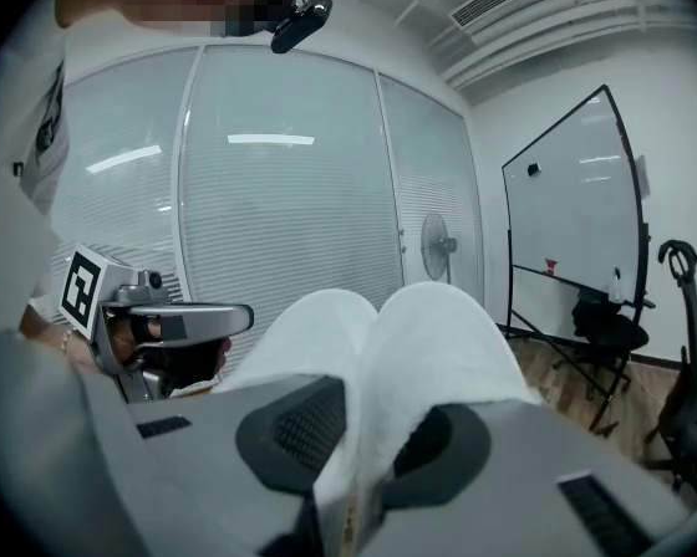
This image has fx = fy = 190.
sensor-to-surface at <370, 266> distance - 100.1 cm
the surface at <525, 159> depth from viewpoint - 79.1 cm
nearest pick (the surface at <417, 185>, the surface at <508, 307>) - the surface at <417, 185>
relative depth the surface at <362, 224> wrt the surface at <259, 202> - 20.5 cm
